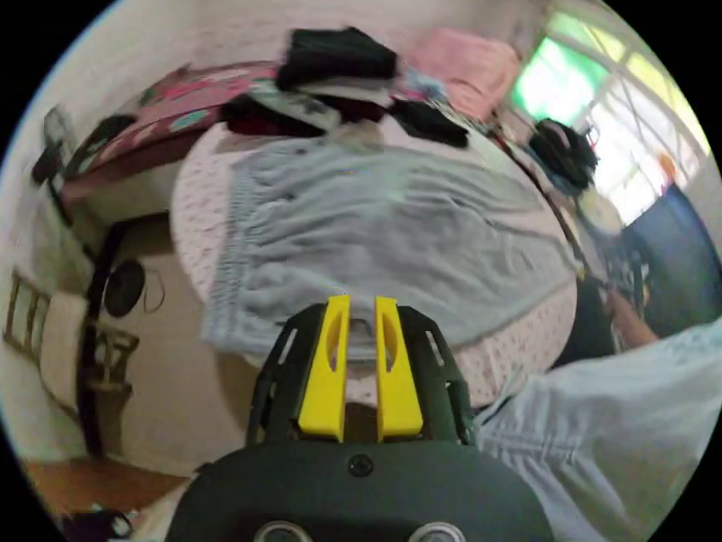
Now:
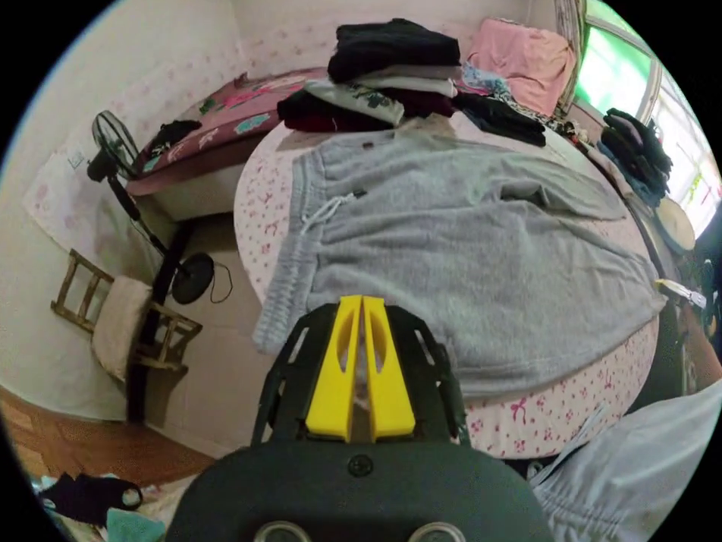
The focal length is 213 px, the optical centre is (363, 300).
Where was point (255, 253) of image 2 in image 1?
[195, 258]
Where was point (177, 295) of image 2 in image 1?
[110, 308]
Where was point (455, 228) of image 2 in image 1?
[376, 227]
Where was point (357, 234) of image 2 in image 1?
[288, 234]
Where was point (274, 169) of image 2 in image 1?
[212, 173]
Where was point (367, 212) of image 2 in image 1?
[298, 214]
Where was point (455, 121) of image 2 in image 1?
[385, 127]
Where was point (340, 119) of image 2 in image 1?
[277, 124]
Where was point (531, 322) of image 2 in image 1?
[445, 304]
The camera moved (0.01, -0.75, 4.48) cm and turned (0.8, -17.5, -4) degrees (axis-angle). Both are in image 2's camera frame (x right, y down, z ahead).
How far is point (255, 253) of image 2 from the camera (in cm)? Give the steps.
Same point in image 1: (195, 258)
Lens distortion: too large to triangulate
Depth by eye ≈ 34.0 cm
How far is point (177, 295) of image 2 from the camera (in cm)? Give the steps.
Same point in image 1: (110, 308)
Lens distortion: too large to triangulate
Depth by eye ≈ 132.6 cm
